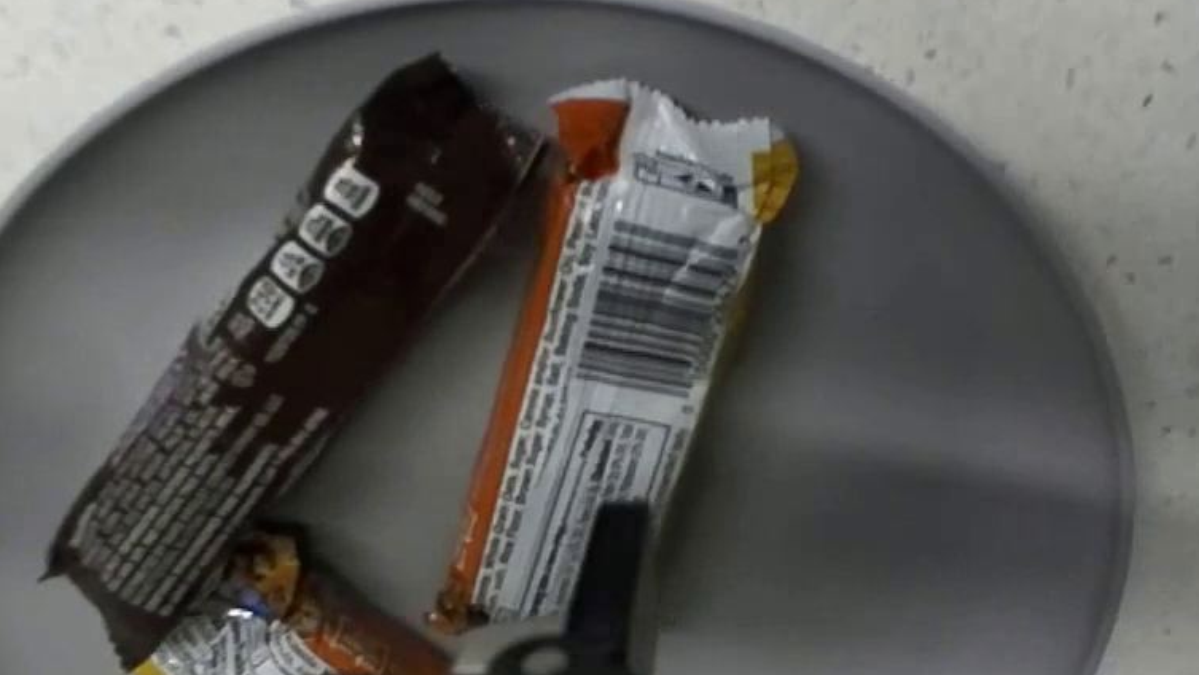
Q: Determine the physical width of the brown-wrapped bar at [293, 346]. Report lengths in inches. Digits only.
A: 1.1
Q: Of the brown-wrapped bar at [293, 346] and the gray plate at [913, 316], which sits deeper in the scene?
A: gray plate
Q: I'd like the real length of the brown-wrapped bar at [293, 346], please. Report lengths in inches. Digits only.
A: 5.0
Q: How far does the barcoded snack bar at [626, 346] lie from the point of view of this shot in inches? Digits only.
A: 8.7
